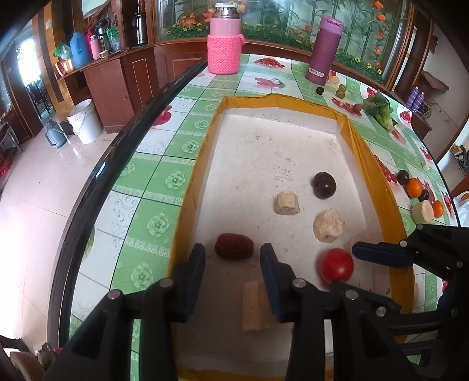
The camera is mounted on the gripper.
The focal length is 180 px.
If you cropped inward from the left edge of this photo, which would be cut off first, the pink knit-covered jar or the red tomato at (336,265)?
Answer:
the pink knit-covered jar
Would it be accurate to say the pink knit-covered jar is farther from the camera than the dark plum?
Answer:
yes
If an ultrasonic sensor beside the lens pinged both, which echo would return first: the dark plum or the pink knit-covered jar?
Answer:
the dark plum
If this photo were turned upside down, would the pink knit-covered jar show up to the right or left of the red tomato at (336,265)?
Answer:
right
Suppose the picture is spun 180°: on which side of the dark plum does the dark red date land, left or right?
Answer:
right
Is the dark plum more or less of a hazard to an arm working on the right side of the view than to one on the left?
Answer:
more
